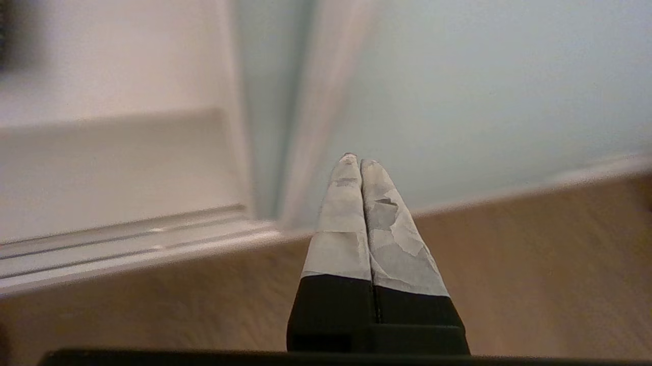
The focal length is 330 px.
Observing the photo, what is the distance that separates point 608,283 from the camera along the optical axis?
42.66 inches

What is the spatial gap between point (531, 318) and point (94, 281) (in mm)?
1247

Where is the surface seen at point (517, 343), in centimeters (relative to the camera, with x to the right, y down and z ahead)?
(57.3, 47.9, 97.0)

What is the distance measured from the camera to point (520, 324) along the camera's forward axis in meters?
0.997

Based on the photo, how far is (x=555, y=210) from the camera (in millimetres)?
1186

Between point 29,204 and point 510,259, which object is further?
point 510,259

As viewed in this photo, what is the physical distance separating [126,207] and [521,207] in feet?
4.129

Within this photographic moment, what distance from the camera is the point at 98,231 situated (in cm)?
78.2

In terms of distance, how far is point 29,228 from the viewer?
2.462ft

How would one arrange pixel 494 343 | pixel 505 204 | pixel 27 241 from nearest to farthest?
pixel 27 241 < pixel 494 343 < pixel 505 204

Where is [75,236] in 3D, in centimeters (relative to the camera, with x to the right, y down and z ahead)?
(-59.8, 12.2, 76.9)

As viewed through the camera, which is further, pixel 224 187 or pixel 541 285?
pixel 541 285

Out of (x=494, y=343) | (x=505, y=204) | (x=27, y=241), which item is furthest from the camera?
(x=505, y=204)

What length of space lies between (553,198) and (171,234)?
129.8 cm

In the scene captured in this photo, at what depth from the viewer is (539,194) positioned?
120.0cm

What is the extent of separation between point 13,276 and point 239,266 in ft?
1.612

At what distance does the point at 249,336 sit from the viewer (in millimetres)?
845

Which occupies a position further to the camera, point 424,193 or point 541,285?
point 541,285

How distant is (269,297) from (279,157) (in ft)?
1.775

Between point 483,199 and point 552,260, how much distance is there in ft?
1.020

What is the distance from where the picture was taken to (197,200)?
850mm

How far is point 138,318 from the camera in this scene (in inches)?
31.65

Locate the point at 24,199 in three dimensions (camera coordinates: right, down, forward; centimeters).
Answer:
(-72.0, 3.5, 76.7)
